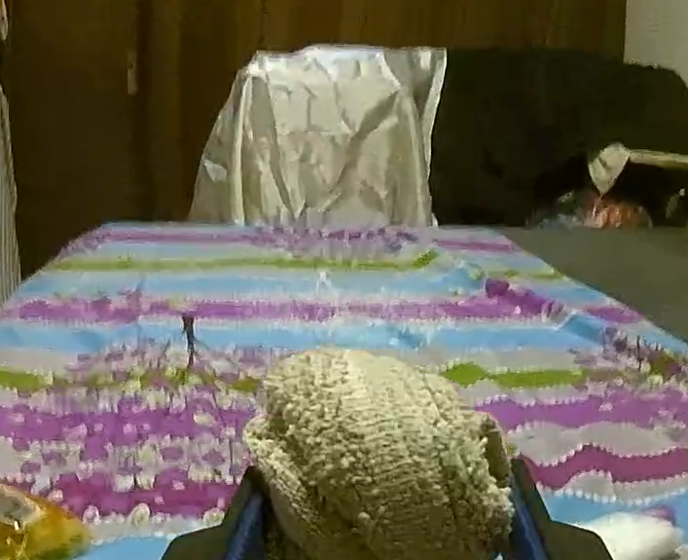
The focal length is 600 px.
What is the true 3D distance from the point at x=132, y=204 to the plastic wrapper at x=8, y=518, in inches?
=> around 95.7 inches
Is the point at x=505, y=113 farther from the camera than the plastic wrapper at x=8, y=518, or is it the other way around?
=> the point at x=505, y=113
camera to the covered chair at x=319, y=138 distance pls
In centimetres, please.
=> around 165.8 centimetres
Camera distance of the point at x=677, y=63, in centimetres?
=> around 197.8 centimetres
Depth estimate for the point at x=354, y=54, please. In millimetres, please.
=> around 1783 millimetres
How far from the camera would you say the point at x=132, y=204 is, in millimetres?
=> around 2580 millimetres
